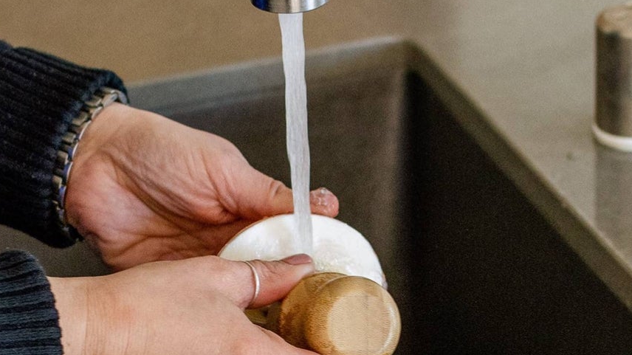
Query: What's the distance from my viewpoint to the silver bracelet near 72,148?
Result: That's 1.065 m.
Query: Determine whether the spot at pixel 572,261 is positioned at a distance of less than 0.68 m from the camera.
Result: no
